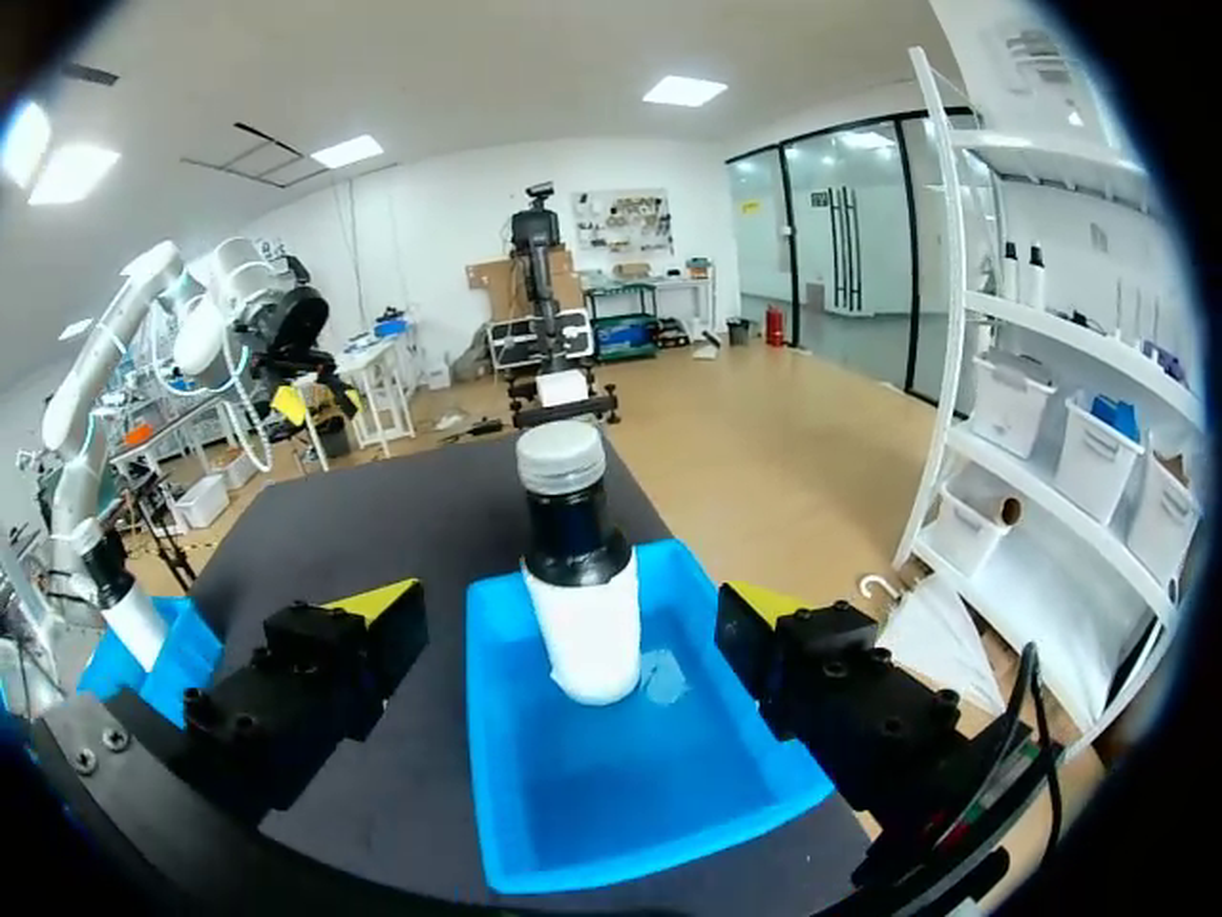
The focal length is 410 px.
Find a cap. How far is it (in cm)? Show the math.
Position in the image: (562, 459)
Endpoints: (519, 464), (602, 451)
Size in pixels = √((602 − 519)² + (464 − 451)²) = 84 px
Real size ≈ 3.6 cm
Depth = focal length × real size ÷ size in pixels = 410 × 3.6 ÷ 84 = 17.6 cm
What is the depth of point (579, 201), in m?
3.839
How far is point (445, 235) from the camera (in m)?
3.635
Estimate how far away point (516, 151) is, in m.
3.436
